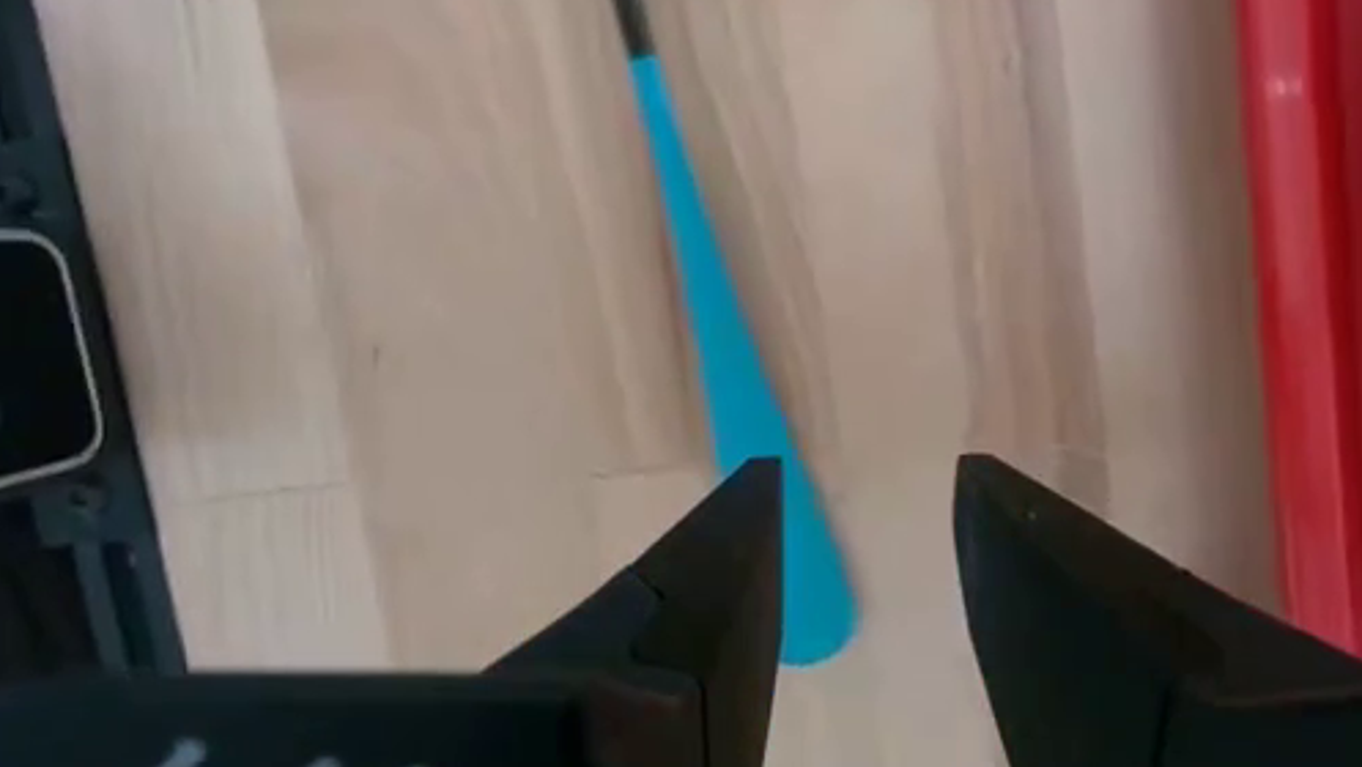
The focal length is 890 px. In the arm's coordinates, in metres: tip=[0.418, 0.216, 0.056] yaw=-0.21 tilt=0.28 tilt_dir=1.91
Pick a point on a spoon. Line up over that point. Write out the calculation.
Spoon: pixel (697, 294)
Going straight down, the gripper lands at: (881, 411)
Gap right in the picture ≈ -0.033 m
Gap up in the picture ≈ 0.021 m
Picture right, in the arm's axes = (cos(yaw), sin(yaw)) = (cos(-0.21), sin(-0.21)) = (0.978, -0.208)
Picture up, in the arm's axes = (-sin(yaw), cos(yaw)) = (0.208, 0.978)
Move = gap right × picture right + gap up × picture up = -0.033 × (0.978, -0.208) + 0.021 × (0.208, 0.978) = (-0.028, 0.027) m
Goal = tip + move = (0.418, 0.216) + (-0.028, 0.027) = (0.390, 0.243) m
Length of the move = √((-0.028)² + 0.027²) = 0.039 m
Lined up already (within 0.02 m)? 0.039 ≥ 0.02, so no
